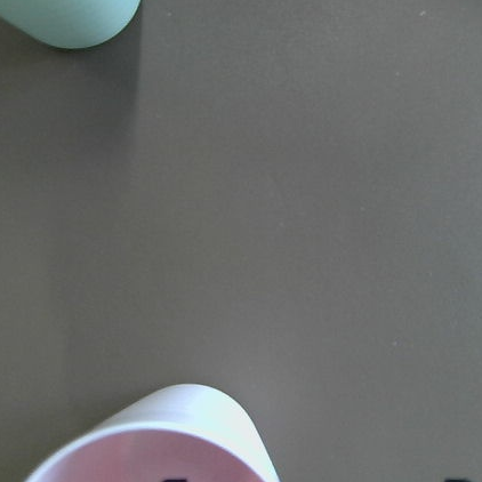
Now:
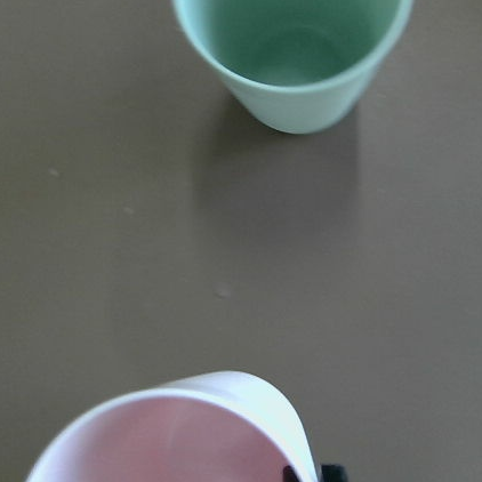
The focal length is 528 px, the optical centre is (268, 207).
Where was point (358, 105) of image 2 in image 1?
[138, 19]
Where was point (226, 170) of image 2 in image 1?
out of view
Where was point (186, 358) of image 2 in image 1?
out of view
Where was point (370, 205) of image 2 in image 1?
[147, 131]
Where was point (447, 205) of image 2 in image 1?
[229, 135]
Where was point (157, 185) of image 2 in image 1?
out of view
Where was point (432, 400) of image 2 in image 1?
[197, 341]
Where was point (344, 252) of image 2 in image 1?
[114, 182]
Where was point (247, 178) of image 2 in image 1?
[11, 96]
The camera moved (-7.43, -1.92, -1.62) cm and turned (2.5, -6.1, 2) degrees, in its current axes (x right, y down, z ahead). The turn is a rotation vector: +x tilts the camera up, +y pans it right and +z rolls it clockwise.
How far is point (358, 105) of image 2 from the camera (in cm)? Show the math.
Match in image 1: (138, 19)
Lens distortion: small
With the camera's turn undone = (138, 19) rotated by (-2.5, 6.1, -2) degrees = (192, 52)
Shift in x = 192 − 358 = -166 px
Pixels from centre = 192 − 268 = -76 px
Depth = (focal length × move right − pixels from centre × move ahead) ÷ shift = (528 × (-7.43) − (-76) × (-1.62)) ÷ (-166) = (-3923.04 − 123.12) ÷ (-166) = -4046.16 ÷ (-166) = 24.4 cm
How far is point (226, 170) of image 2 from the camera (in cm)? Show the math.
Match in image 1: out of view, so can't triangulate
Estimated depth ≈ 24.8 cm
